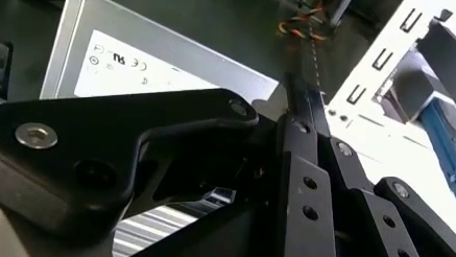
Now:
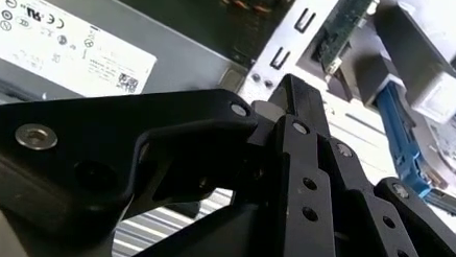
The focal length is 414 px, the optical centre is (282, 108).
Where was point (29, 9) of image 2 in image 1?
[115, 54]
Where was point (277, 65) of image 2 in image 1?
[352, 100]
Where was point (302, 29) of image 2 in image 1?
[379, 67]
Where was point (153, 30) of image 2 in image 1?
[232, 70]
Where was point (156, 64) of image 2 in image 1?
hidden
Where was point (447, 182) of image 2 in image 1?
out of view
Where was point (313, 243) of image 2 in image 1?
on the gripper
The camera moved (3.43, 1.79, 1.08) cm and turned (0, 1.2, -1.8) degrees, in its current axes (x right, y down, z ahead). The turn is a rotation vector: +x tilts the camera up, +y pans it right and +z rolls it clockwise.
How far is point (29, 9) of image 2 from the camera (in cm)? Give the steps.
In image 1: (115, 54)
Lens distortion: small
Without the rotation = (115, 54) rotated by (0, -1.2, 1.8) degrees = (107, 48)
Shift in x = 107 − 29 = 78 px
Pixels from centre = 107 − 282 = -175 px
Depth = (focal length × move right − pixels from centre × move ahead) / shift = (414 × 3.43 − (-175) × 1.08) / 78 = (1420.02 − (-189)) / 78 = 1609.02 / 78 = 20.6 cm
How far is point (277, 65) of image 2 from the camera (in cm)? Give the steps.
In image 1: (352, 100)
Lens distortion: small
Without the rotation = (352, 100) rotated by (0, -1.2, 1.8) degrees = (343, 102)
Shift in x = 343 − 277 = 66 px
Pixels from centre = 343 − 282 = 61 px
Depth = (focal length × move right − pixels from centre × move ahead) / shift = (414 × 3.43 − 61 × 1.08) / 66 = (1420.02 − 65.88) / 66 = 1354.14 / 66 = 20.5 cm
